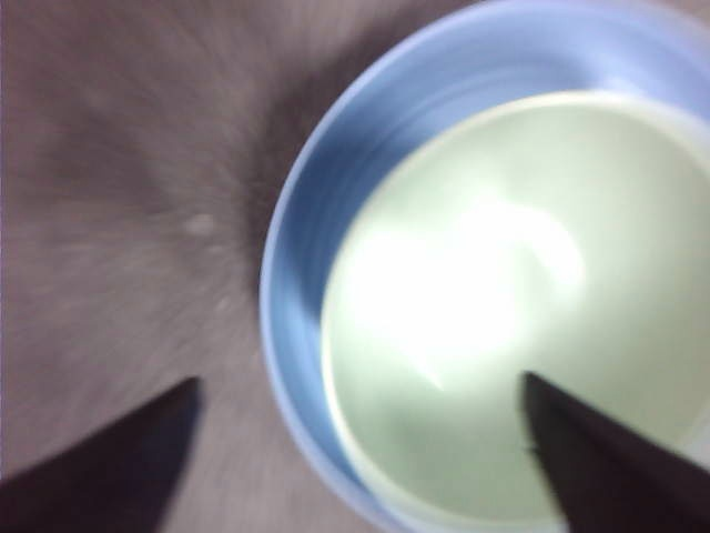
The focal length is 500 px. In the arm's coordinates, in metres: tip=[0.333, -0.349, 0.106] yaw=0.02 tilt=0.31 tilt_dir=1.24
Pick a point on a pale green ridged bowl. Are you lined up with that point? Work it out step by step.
Pale green ridged bowl: at (521, 312)
Going straight down, the gripper lands at: (352, 349)
Gap right in the picture ≈ 0.070 m
Gap up in the picture ≈ 0.007 m
Picture right, in the arm's axes = (cos(yaw), sin(yaw)) = (cos(0.02), sin(0.02)) = (1.000, 0.020)
Picture up, in the arm's axes = (-sin(yaw), cos(yaw)) = (-0.020, 1.000)
Move = gap right × picture right + gap up × picture up = 0.070 × (1.000, 0.020) + 0.007 × (-0.020, 1.000) = (0.070, 0.008) m
Goal = tip + move = (0.333, -0.349) + (0.070, 0.008) = (0.403, -0.341) m
Distance to move = √(0.070² + 0.008²) = 0.070 m
Lined up (within 0.02 m)? 0.070 ≥ 0.02, so no
